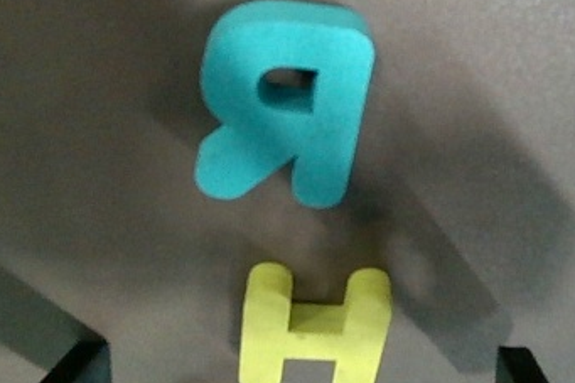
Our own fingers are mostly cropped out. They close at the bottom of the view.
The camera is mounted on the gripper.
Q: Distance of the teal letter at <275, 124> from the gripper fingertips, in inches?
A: Around 3.5 in
